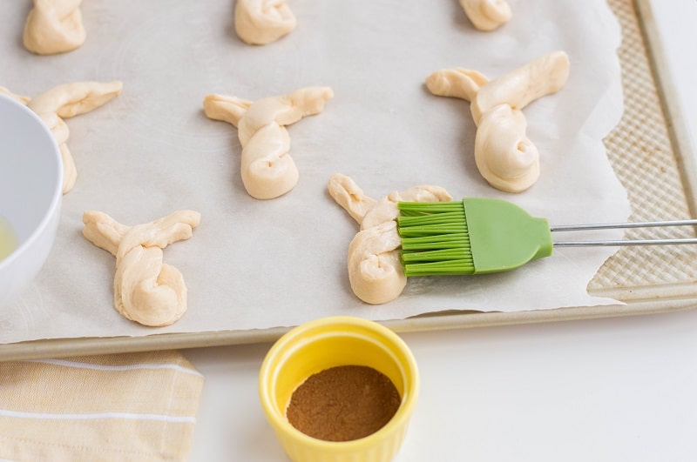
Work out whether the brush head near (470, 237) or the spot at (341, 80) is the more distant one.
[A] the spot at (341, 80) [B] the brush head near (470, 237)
[A] the spot at (341, 80)
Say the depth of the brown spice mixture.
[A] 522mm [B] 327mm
[A] 522mm
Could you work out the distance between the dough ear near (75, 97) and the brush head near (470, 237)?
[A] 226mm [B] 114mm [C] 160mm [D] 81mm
[A] 226mm
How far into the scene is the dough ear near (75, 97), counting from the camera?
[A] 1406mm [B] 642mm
[B] 642mm
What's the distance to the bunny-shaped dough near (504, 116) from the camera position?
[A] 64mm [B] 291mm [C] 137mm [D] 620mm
[D] 620mm
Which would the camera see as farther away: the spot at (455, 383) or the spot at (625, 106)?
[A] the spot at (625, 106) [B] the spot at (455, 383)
[A] the spot at (625, 106)
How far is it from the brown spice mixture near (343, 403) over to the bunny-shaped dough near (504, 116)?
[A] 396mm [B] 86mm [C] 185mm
[C] 185mm
